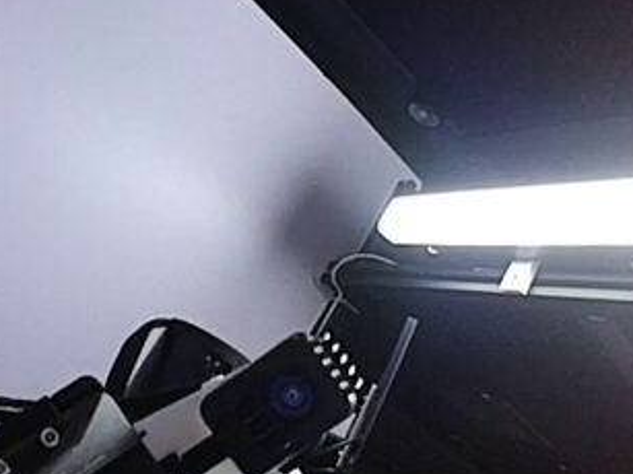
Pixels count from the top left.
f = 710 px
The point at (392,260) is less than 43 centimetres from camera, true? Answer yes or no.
No.
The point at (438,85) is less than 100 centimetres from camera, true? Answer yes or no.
No.
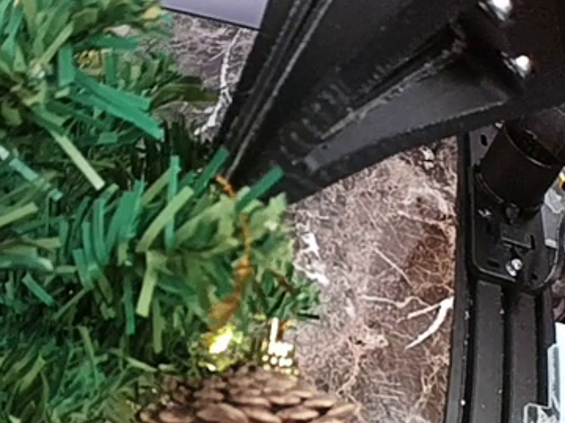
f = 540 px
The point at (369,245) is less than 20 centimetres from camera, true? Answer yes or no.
No.
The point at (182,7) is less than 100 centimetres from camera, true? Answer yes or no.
Yes.
